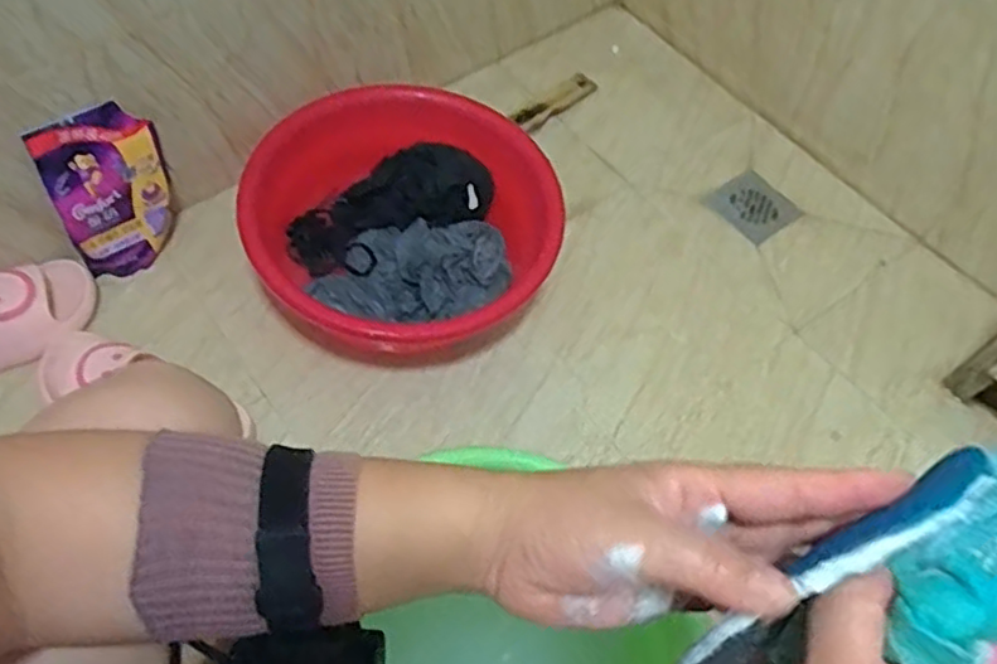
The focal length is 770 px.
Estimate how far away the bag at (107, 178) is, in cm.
93.5
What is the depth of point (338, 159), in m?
0.881
